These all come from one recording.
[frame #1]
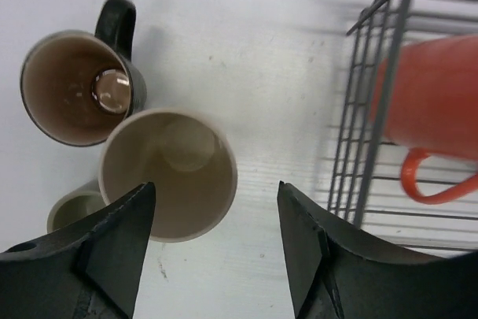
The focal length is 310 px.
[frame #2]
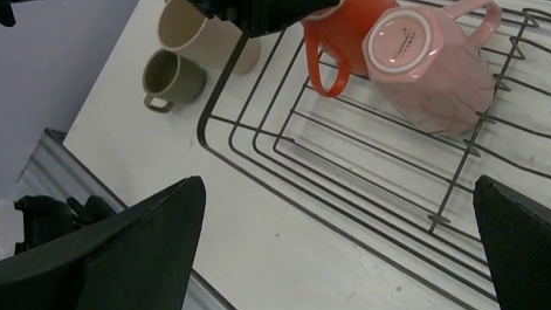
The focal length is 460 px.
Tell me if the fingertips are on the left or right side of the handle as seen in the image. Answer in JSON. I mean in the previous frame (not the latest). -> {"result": "right"}
